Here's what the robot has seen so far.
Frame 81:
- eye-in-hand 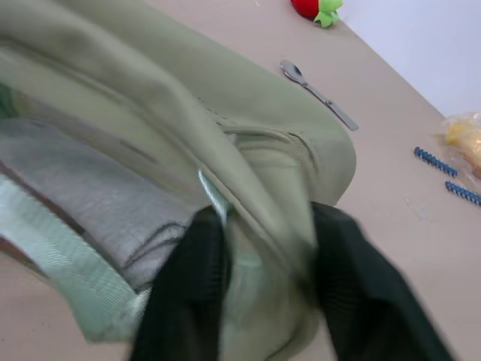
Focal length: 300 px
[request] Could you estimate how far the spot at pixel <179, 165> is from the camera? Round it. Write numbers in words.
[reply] ten centimetres
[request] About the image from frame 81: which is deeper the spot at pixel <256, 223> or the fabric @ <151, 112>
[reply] the fabric @ <151, 112>
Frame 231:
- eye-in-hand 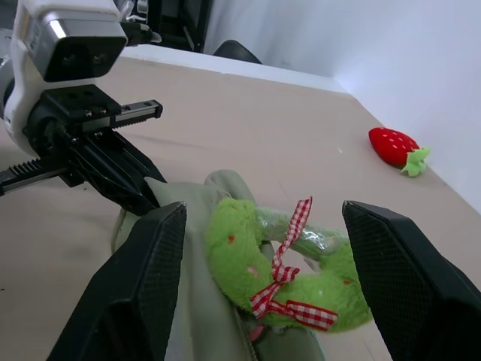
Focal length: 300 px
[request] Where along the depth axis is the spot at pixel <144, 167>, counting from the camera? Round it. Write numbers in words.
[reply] nineteen centimetres
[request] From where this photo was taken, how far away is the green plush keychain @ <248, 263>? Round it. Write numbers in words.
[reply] fourteen centimetres
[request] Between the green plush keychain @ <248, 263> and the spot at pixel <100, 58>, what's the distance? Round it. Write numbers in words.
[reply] fifteen centimetres
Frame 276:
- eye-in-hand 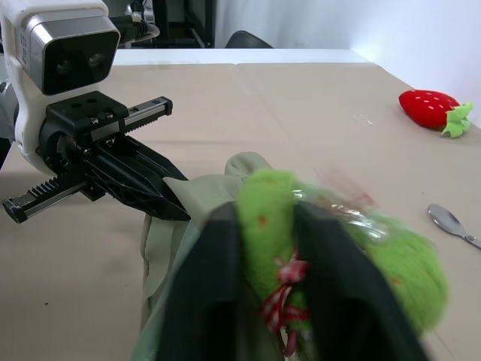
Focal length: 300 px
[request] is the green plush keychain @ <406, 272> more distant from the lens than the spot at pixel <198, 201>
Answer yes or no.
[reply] no
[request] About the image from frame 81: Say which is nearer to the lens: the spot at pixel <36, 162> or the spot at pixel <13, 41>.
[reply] the spot at pixel <13, 41>
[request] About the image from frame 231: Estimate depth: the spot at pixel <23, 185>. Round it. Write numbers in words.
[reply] seventeen centimetres
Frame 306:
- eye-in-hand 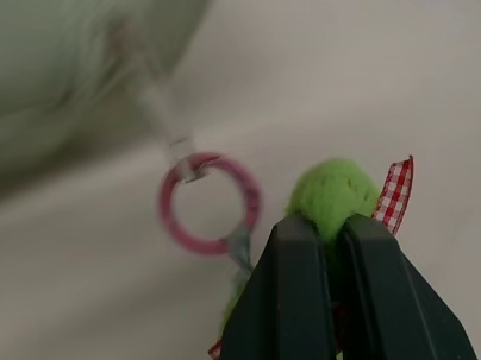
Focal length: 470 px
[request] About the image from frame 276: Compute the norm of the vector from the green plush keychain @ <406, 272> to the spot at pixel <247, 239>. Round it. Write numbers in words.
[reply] five centimetres
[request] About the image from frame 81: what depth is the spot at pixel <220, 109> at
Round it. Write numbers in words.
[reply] twelve centimetres
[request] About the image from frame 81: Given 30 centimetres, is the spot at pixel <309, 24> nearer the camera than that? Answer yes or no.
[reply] no
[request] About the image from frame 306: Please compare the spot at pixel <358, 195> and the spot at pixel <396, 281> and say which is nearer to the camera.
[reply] the spot at pixel <396, 281>
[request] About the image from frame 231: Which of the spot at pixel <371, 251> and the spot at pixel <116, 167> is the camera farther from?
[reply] the spot at pixel <116, 167>
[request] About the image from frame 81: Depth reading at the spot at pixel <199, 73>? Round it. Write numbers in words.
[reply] twelve centimetres
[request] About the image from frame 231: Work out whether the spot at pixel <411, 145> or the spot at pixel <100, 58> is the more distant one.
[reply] the spot at pixel <411, 145>
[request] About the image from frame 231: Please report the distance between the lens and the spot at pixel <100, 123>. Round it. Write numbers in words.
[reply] nineteen centimetres
